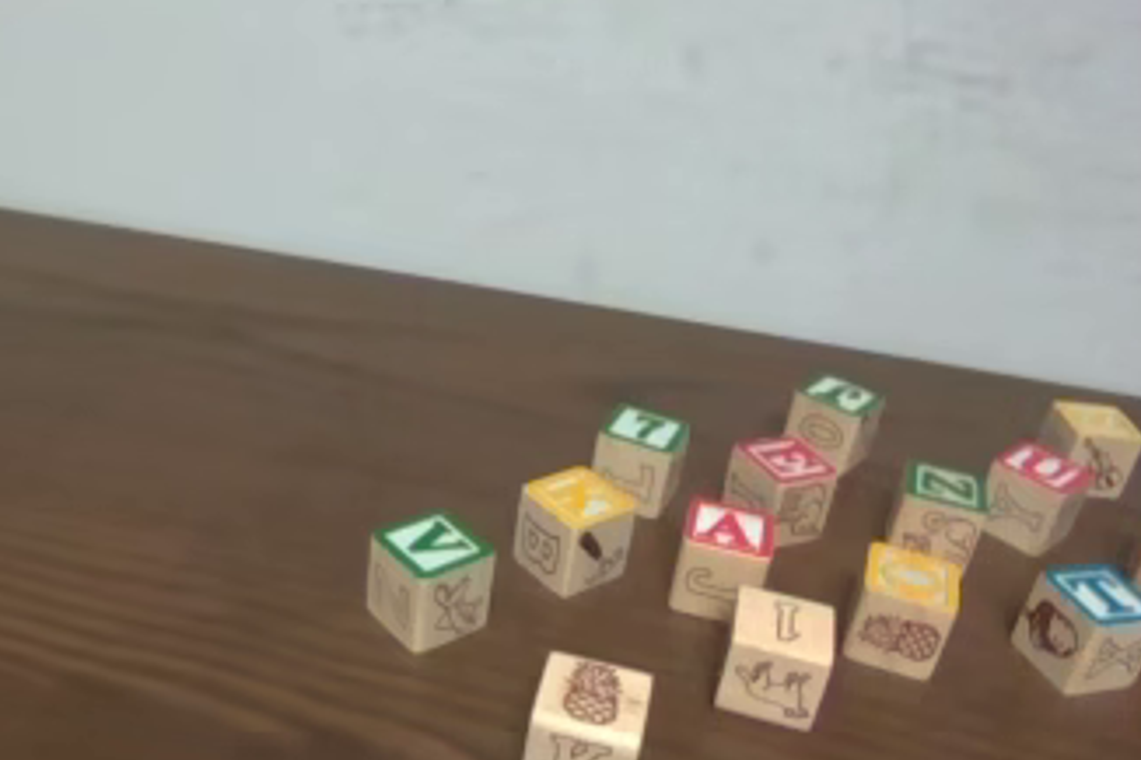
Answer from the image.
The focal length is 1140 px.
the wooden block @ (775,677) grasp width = 3cm.
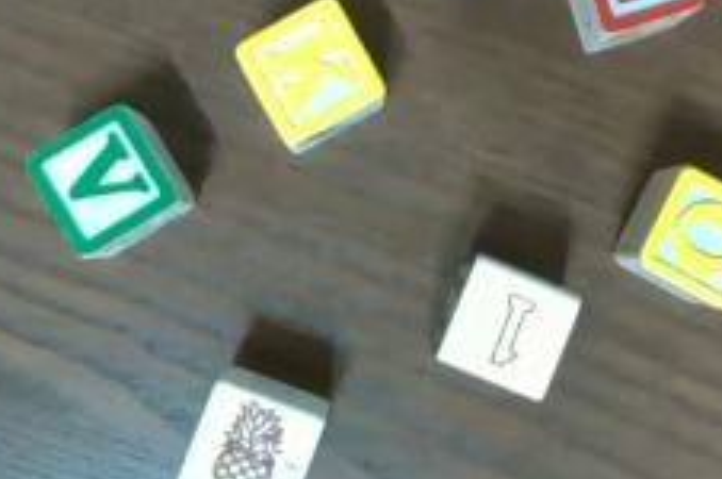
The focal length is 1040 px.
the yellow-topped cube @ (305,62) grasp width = 3cm.
